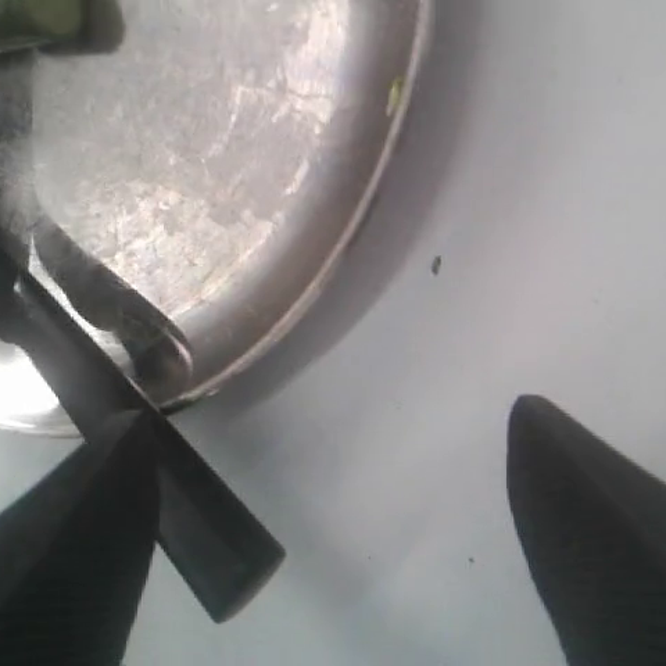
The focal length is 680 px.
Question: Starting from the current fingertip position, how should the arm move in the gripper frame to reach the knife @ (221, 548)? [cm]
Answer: 2 cm left / 3 cm down / 3 cm forward

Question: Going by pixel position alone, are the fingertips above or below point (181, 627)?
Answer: above

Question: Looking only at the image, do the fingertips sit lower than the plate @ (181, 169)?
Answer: yes

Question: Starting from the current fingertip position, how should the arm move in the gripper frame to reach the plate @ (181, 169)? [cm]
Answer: 4 cm left / 4 cm up / 10 cm forward

